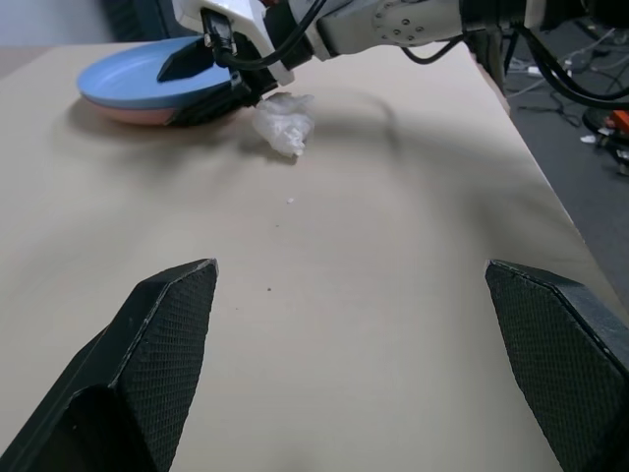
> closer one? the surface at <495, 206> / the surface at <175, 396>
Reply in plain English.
Checking the surface at <495, 206> against the surface at <175, 396>, the one with less depth is the surface at <175, 396>.
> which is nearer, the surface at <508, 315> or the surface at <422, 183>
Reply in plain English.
Looking at the surface at <508, 315> and the surface at <422, 183>, the camera sits closer to the surface at <508, 315>.
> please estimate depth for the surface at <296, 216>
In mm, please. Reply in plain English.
The depth of the surface at <296, 216> is 269 mm.
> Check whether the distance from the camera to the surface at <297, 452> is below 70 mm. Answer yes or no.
No
